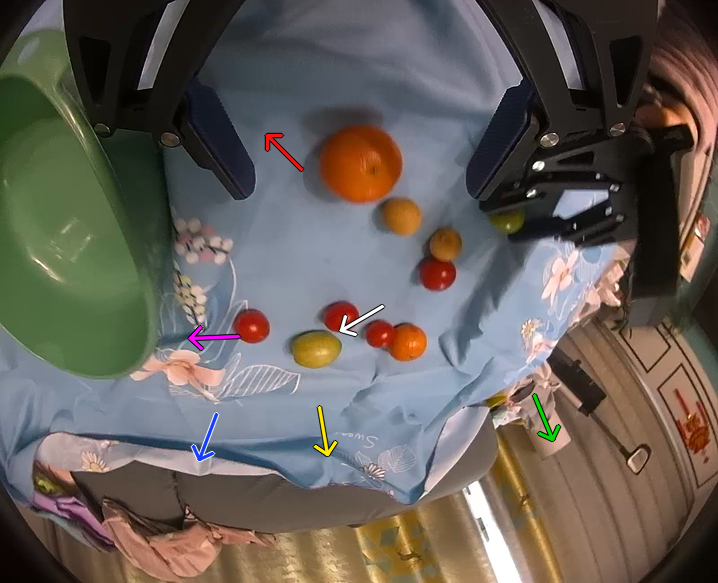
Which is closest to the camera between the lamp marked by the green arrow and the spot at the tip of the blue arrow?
The spot at the tip of the blue arrow.
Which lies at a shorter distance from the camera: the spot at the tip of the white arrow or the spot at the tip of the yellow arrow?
The spot at the tip of the white arrow.
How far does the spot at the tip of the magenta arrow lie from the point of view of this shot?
17.7 centimetres.
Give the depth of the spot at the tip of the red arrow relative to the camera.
12.9 centimetres.
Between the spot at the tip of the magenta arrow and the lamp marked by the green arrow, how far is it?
124.6 centimetres.
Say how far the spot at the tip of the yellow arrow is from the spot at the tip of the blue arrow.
24.0 centimetres.
